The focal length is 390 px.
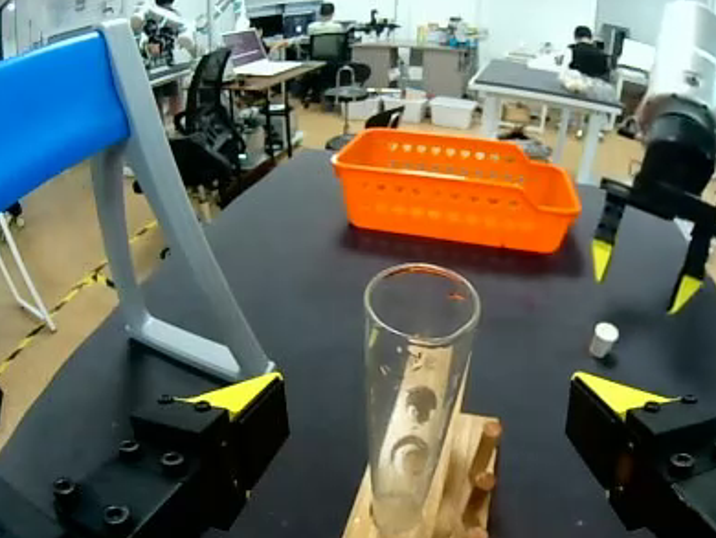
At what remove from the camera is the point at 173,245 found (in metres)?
0.227

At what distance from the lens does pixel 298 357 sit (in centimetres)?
32.5

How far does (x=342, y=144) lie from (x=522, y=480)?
1896mm

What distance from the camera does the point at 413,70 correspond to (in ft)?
11.591

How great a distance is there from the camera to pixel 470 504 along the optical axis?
0.174 meters

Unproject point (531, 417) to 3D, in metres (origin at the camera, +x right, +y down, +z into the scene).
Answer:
(0.126, 0.116, 0.259)

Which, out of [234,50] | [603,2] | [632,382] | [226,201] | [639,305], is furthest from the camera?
[603,2]

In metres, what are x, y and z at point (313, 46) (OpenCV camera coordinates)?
(-0.560, -2.324, 3.647)

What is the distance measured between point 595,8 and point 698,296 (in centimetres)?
512.2

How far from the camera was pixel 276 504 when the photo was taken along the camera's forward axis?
220 mm

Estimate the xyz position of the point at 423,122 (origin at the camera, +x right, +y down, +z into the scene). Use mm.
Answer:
(588, -1379, 3444)

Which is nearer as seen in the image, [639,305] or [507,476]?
[507,476]

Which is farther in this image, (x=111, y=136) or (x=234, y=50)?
(x=234, y=50)

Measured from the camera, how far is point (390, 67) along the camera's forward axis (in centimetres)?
346.7

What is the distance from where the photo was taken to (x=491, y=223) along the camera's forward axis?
1.376ft

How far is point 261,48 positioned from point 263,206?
2.011 meters

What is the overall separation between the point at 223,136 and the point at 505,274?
1504 mm

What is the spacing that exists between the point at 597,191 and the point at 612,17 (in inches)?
193.88

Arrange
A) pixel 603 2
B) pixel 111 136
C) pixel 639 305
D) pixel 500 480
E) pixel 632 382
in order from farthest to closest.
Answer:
1. pixel 603 2
2. pixel 639 305
3. pixel 632 382
4. pixel 500 480
5. pixel 111 136

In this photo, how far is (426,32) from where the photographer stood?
3350mm

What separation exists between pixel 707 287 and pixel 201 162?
62.42 inches

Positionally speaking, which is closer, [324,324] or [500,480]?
[500,480]

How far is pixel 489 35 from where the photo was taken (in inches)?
159.06
